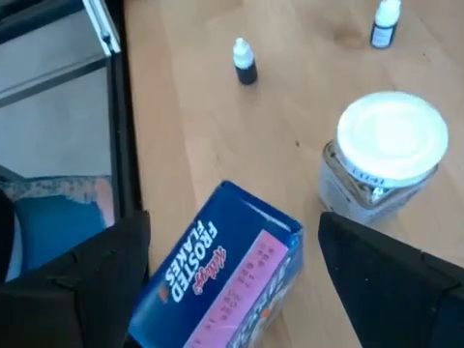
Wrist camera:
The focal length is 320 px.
claw alignment to the white-lidded jar	3 inches to the right, 1 inch up
the white-lidded jar z distance from camera	5 inches
